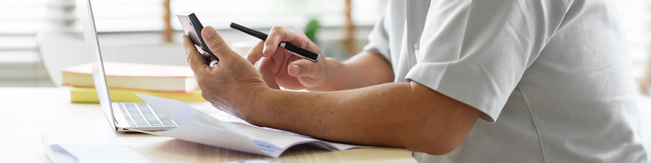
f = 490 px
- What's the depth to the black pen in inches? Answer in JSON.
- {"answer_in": 29.6}
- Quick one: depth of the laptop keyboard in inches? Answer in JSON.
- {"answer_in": 25.4}
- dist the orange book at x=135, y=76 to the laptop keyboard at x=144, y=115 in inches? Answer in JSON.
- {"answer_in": 6.8}
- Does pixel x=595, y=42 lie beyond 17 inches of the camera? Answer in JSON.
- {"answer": true}
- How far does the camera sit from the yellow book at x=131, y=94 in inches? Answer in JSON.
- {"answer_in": 31.2}
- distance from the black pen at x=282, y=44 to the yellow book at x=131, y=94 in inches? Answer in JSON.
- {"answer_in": 10.4}
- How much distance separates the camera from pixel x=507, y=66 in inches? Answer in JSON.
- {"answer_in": 19.0}
